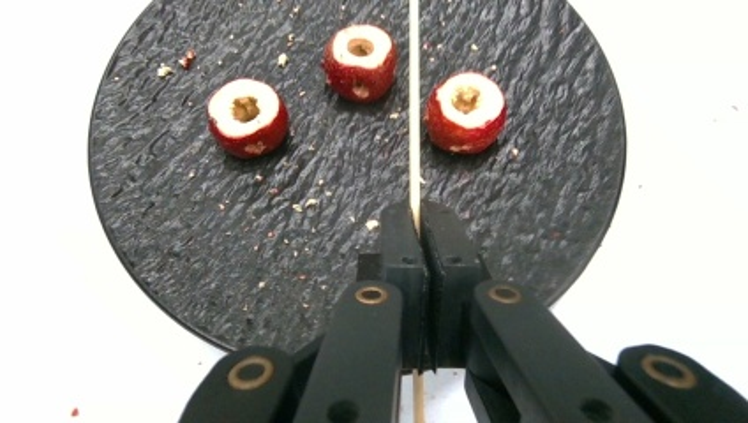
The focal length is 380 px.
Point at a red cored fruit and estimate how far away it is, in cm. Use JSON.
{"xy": [247, 113], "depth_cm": 15.3}
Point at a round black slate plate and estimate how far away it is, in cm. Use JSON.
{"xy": [237, 259], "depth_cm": 13.6}
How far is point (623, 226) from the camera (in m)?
0.156
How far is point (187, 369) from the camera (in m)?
0.137
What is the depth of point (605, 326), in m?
0.143
